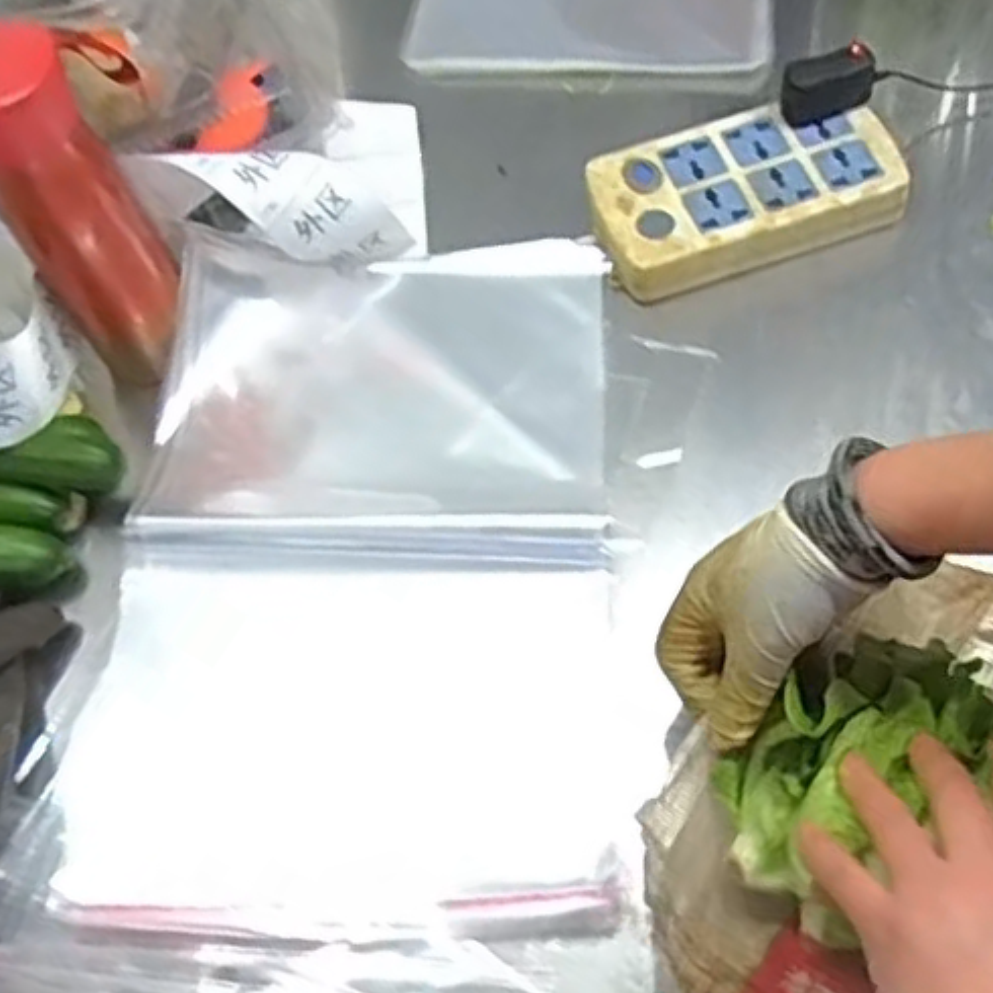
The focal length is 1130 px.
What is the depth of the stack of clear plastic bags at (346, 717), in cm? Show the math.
Edges: (56, 771), (637, 803)
Real size ≈ 28.1 cm
Size in pixels = √((637 - 56)² + (803 - 771)²) = 582 px
Depth = focal length × real size / size in pixels = 1130 × 28.1 / 582 = 54.6 cm
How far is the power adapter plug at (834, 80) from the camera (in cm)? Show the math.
Edges: (778, 103), (878, 71)
Real size ≈ 6.4 cm
Size in pixels = √((878 - 778)² + (103 - 71)²) = 105 px
Depth = focal length × real size / size in pixels = 1130 × 6.4 / 105 = 68.9 cm
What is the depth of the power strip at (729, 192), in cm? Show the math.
Edges: (597, 240), (898, 144)
Real size ≈ 19.2 cm
Size in pixels = √((898 - 597)² + (240 - 144)²) = 316 px
Depth = focal length × real size / size in pixels = 1130 × 19.2 / 316 = 68.7 cm
